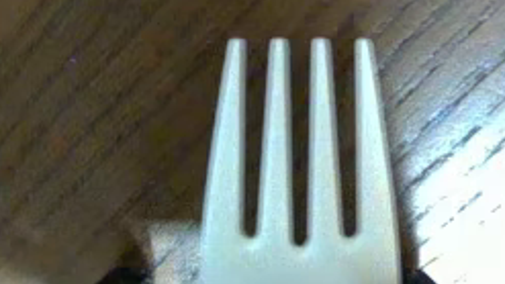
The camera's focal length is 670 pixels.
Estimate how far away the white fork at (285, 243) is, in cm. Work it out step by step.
Real size: about 2.6 cm
Edges: (201, 243), (397, 243)
Size in the image = 397 - 201 = 196 px
Depth = focal length * real size / size in the image = 670 * 2.6 / 196 = 8.9 cm
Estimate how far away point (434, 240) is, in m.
0.092
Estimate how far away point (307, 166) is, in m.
0.086
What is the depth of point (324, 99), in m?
0.083
